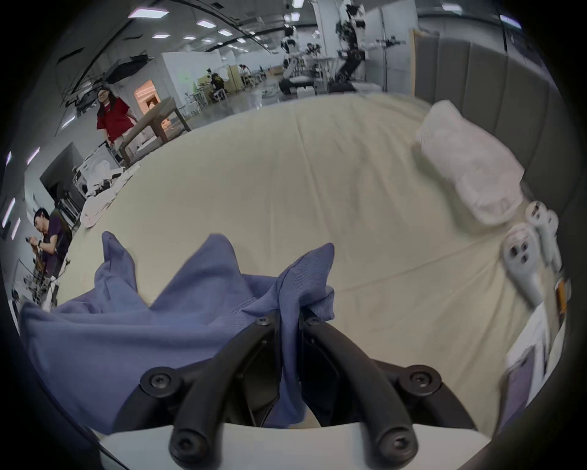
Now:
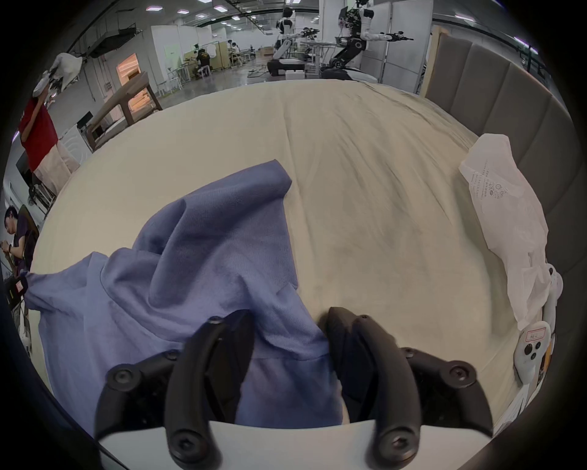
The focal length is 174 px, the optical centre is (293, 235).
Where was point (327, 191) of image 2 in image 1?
[321, 156]
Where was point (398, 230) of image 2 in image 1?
[360, 167]
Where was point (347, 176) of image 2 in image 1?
[333, 149]
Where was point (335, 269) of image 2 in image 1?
[324, 181]
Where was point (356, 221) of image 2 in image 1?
[336, 165]
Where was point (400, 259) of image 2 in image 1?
[361, 177]
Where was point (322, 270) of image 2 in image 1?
[318, 182]
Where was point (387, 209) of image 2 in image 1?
[354, 160]
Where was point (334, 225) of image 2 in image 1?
[324, 167]
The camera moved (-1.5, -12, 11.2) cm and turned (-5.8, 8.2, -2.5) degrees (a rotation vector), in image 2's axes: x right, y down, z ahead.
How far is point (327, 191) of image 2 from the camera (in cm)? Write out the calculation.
Match in image 1: (321, 156)
Lens distortion: too large to triangulate
Estimated depth ≈ 14.9 cm
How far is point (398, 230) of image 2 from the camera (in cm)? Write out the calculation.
Match in image 1: (360, 167)
Lens distortion: too large to triangulate
Estimated depth ≈ 12.9 cm
